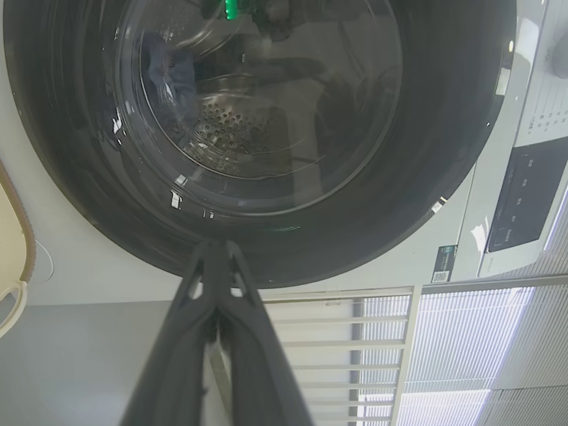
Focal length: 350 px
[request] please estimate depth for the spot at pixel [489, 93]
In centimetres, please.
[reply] Approximately 33.5cm.
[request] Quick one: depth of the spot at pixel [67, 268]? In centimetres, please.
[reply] Roughly 48.1cm.
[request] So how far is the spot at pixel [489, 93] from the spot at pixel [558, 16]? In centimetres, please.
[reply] Approximately 10.1cm.
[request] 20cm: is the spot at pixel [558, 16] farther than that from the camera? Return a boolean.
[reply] True
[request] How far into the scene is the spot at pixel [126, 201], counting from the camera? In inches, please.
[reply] It's roughly 15.1in from the lens.
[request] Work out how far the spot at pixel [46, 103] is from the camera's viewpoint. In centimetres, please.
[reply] Close to 31.1cm.
